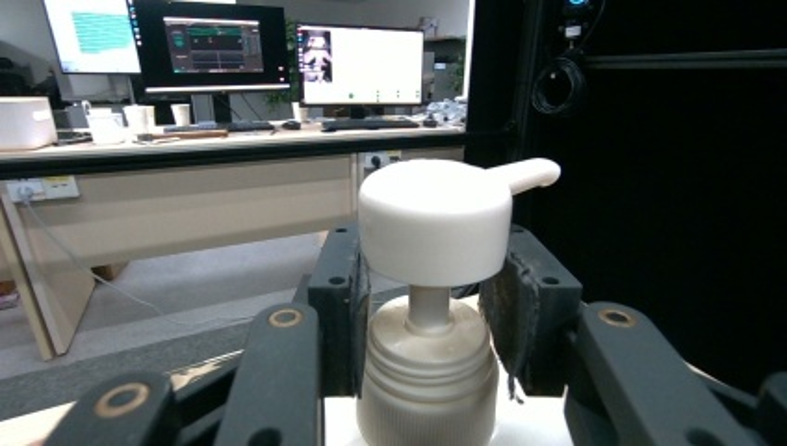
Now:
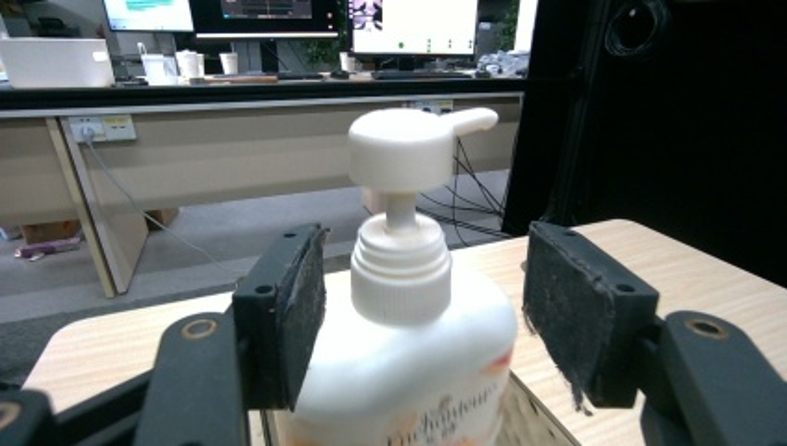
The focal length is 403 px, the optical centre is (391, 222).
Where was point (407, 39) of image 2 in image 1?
[356, 91]
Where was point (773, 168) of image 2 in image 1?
[678, 216]
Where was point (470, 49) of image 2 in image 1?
[417, 98]
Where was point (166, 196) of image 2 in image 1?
[111, 251]
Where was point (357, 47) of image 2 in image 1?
[308, 98]
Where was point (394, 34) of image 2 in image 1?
[344, 86]
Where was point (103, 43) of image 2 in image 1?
[44, 101]
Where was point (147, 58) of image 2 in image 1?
[93, 116]
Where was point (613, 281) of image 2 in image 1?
on the gripper
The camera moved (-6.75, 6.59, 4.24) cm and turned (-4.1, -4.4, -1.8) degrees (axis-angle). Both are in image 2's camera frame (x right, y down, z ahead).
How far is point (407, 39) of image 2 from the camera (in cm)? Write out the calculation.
Same point in image 1: (356, 91)
Lens distortion: small
Without the rotation = (356, 91) rotated by (4.1, 4.4, 1.8) degrees = (391, 58)
Disparity in y = 58 - 39 = 19 px
Pixels from centre = 58 - 222 = -164 px
Depth = (focal length · move down - pixels from centre · move ahead) / disparity = (403 · 6.59 - (-164) · 4.24) / 19 = (2655.77 - (-695.36)) / 19 = 3351.13 / 19 = 176.4 cm
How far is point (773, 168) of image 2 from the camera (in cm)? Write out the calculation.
Same point in image 1: (678, 216)
Lens distortion: small
Without the rotation = (678, 216) rotated by (4.1, 4.4, 1.8) degrees = (729, 196)
Disparity in x = 729 - 773 = -44 px
Pixels from centre = 729 - 391 = 338 px
Depth = (focal length · move right - pixels from centre · move ahead) / disparity = (403 · (-6.75) - 338 · 4.24) / (-44) = (-2720.25 - 1433.12) / (-44) = -4153.37 / (-44) = 94.4 cm
